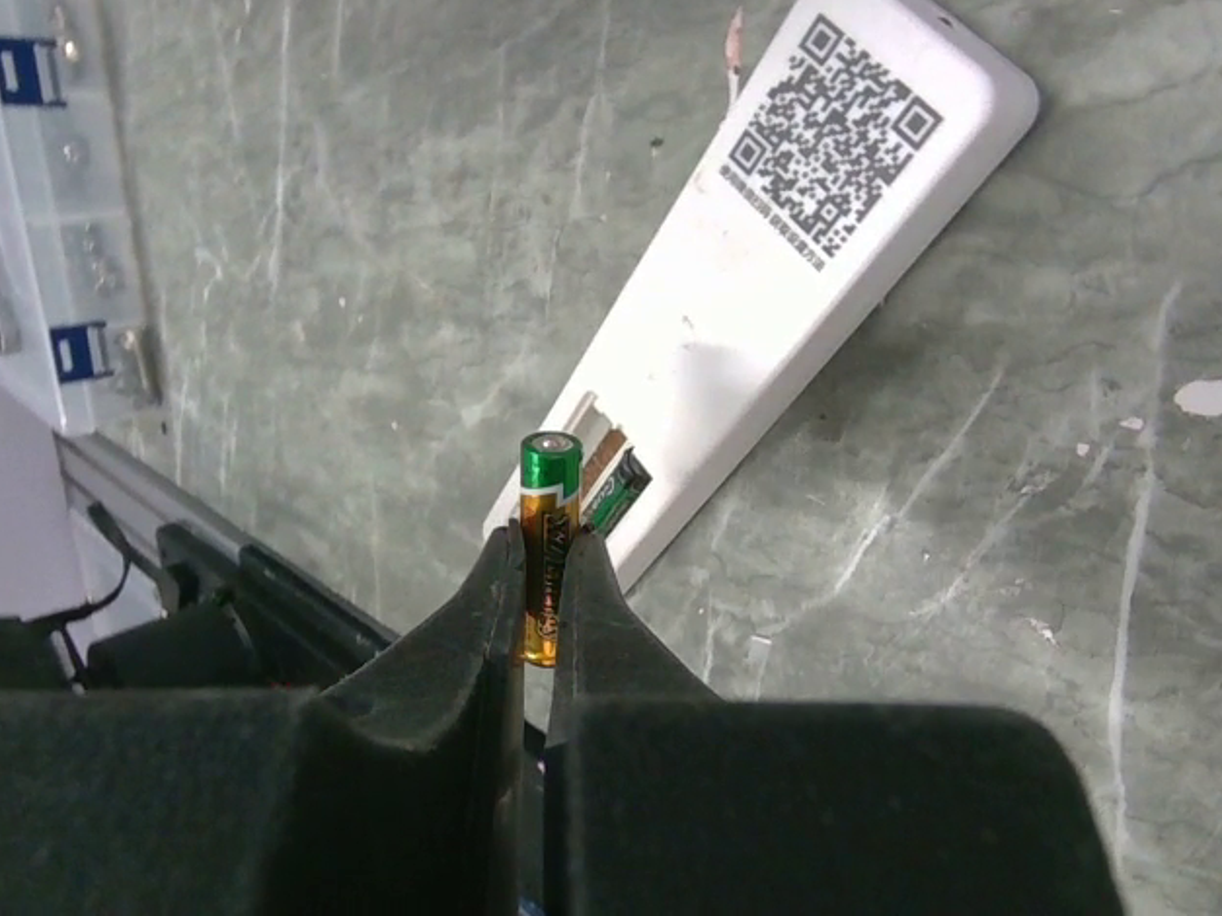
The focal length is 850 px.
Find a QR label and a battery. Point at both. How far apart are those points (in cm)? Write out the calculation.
QR label: at (842, 125), depth ≈ 12.4 cm
Battery: at (550, 449), depth ≈ 13.8 cm
Difference in the image plane ≈ 6.5 cm
Depth difference = 13.8 - 12.4 = 1.4 cm
Total distance = sqrt(difference in the image plane^2 + depth difference^2) = sqrt(6.5^2 + 1.4^2) = 6.6 cm
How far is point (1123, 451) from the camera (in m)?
0.128
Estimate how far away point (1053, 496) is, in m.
0.137
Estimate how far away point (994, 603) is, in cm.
14.8
